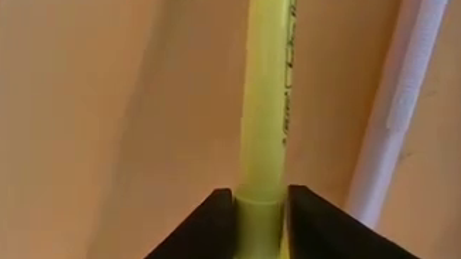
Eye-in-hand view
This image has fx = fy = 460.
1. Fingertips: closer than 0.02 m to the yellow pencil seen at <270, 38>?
no
